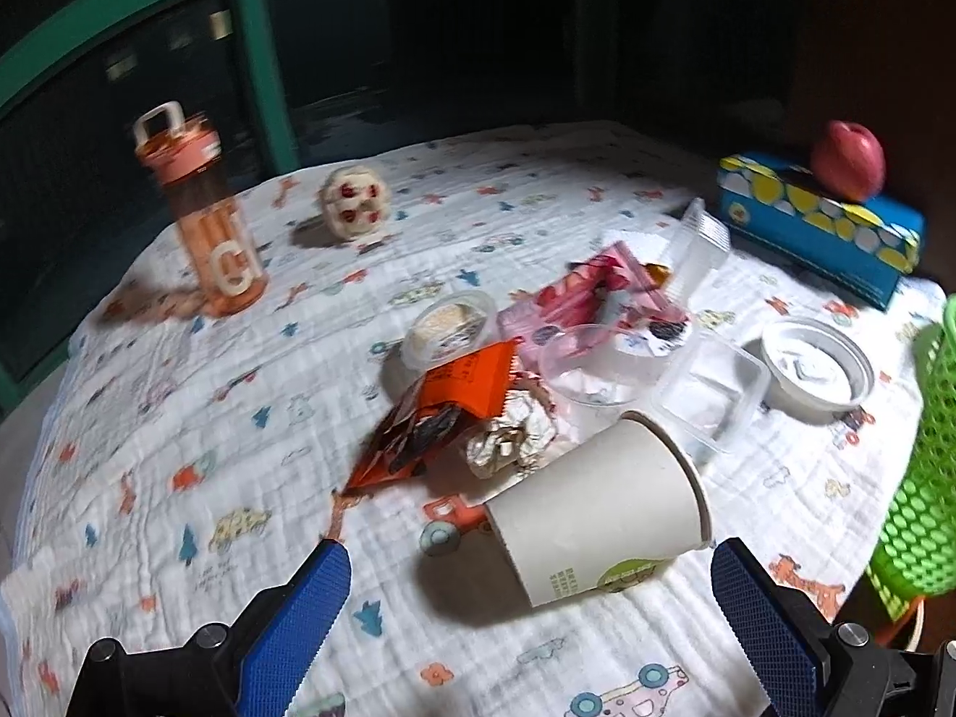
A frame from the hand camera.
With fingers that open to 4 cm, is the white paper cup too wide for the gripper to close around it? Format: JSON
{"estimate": true}
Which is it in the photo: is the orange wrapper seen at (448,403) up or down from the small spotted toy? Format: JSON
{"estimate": "down"}
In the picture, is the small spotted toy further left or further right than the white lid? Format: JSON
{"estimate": "left"}
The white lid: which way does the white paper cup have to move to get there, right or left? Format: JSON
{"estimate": "right"}
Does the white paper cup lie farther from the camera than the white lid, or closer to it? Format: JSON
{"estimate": "closer"}
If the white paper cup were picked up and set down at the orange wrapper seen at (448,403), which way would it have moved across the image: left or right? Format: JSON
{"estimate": "left"}
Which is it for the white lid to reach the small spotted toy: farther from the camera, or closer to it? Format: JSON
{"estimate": "farther"}
